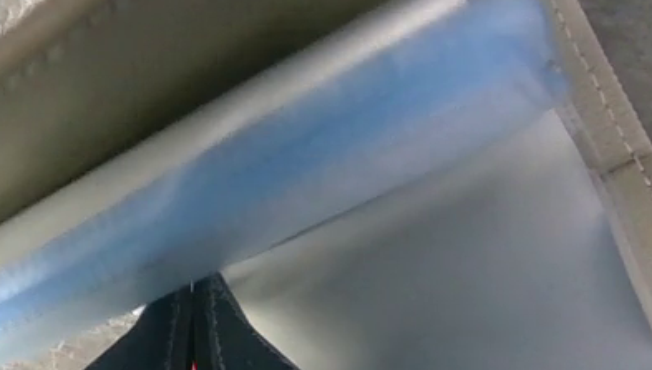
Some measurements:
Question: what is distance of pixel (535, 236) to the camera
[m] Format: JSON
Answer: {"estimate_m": 0.129}

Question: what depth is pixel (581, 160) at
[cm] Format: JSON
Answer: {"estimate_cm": 12.3}

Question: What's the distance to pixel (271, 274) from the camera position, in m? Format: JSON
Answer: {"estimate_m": 0.141}

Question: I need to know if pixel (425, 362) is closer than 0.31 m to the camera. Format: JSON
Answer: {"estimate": true}

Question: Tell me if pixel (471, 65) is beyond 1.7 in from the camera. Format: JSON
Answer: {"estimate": true}

